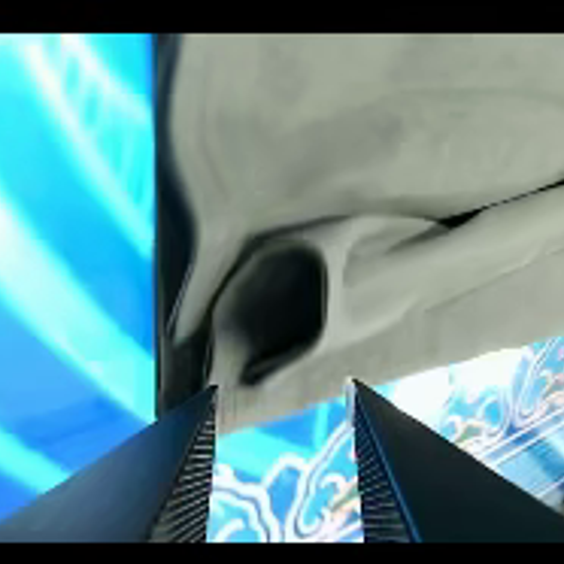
**Question:** I want to know how far the spot at x=201, y=274 is from the camera. Use cm. Return JSON.
**Answer:** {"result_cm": 28.2}

**Question:** Can you tell how far the spot at x=131, y=165 is from the camera? Use cm. Return JSON.
**Answer:** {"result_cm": 25.8}

**Question:** Distance, the spot at x=131, y=165 to the spot at x=244, y=450? Use cm. Return JSON.
**Answer:** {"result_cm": 15.6}

**Question:** Depth-wise, which is further back, the spot at x=429, y=386 or the spot at x=244, y=450? Return JSON.
**Answer:** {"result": "spot at x=429, y=386"}

**Question:** How far away from the viewer does the spot at x=225, y=486 sit? Use cm. Return JSON.
**Answer:** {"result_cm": 35.0}

**Question:** Checking: how far is the spot at x=289, y=450 from my camera right now? Use cm. Return JSON.
**Answer:** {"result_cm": 36.9}

**Question:** What distance is there between the spot at x=225, y=486 and the spot at x=344, y=435? Use cm. Return JSON.
**Answer:** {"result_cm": 7.7}

**Question:** The spot at x=344, y=435: less than 20 centimetres from camera? Return JSON.
**Answer:** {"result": false}

